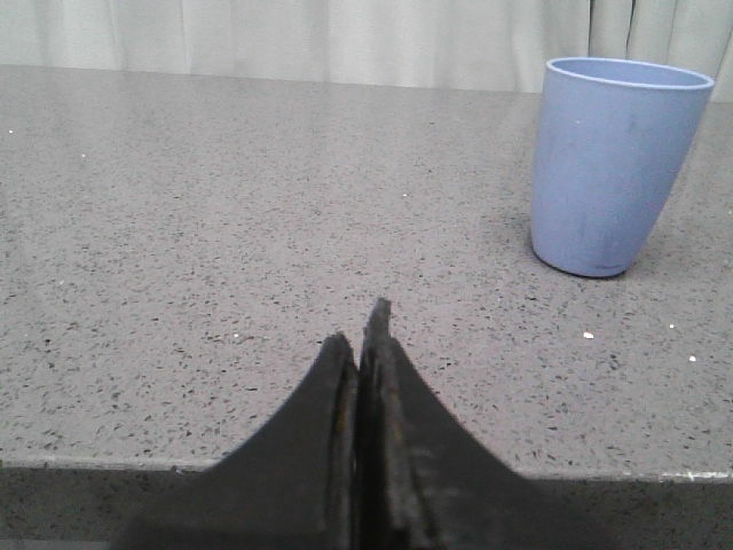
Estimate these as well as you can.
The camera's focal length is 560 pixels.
Measured from the camera, the farther of pixel <415, 206> and the blue cup at pixel <613, 166> is pixel <415, 206>.
Measured from the camera, the farther of pixel <422, 83> and pixel <80, 309> is pixel <422, 83>.
Measured from the camera, the farther of pixel <312, 79> and pixel <31, 288> is pixel <312, 79>.
